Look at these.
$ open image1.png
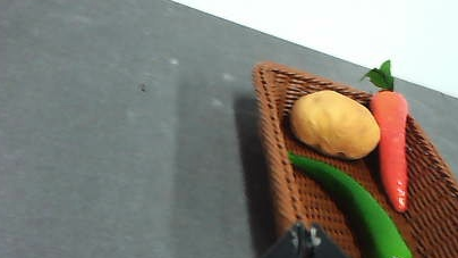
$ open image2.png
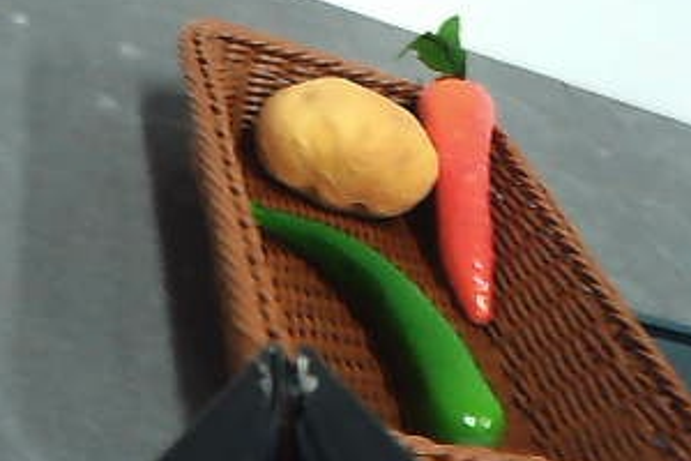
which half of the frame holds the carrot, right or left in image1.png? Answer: right
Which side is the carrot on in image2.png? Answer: right
